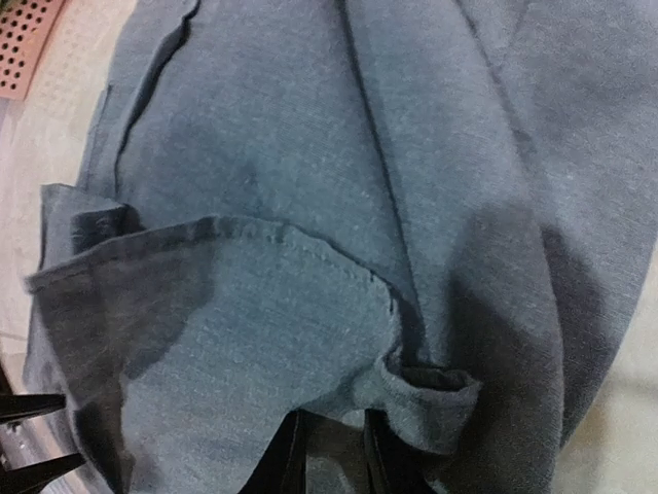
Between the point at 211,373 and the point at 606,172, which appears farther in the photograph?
the point at 211,373

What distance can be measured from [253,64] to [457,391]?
117mm

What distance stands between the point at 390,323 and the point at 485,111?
57 mm

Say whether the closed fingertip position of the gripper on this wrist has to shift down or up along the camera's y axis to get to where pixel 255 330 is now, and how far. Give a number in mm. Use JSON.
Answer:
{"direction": "up", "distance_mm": 28}

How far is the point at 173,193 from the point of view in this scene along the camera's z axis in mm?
122

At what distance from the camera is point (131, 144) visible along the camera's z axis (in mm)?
147

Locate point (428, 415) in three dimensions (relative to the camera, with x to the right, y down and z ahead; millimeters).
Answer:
(21, 37, 68)

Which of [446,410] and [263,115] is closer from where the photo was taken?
[446,410]

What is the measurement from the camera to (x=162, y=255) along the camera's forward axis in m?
0.111

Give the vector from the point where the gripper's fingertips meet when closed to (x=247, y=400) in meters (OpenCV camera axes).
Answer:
(-0.026, -0.007, 0.002)

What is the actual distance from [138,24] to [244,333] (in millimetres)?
202

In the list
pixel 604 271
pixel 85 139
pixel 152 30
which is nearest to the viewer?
pixel 604 271

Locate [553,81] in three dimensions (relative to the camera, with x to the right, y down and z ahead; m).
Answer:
(0.059, -0.043, 0.073)

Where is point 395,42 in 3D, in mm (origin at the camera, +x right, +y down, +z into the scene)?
(19, -59, 89)

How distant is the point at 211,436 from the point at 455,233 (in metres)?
0.097

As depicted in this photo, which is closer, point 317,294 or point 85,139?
point 317,294

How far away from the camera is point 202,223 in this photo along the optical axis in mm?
109

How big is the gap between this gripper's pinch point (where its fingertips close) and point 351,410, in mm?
16

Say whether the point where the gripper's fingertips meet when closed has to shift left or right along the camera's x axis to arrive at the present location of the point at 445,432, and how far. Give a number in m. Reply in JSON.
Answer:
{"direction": "right", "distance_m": 0.024}

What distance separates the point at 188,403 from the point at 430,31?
140mm

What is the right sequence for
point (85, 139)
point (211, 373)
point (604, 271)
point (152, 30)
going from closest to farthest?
point (604, 271)
point (211, 373)
point (152, 30)
point (85, 139)

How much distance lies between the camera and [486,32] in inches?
3.15

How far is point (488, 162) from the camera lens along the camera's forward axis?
0.076 metres

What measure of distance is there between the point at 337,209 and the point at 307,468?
7.1 cm

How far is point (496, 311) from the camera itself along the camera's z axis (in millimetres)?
71

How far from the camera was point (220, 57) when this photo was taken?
0.122 m

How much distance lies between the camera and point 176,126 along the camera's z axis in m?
0.128
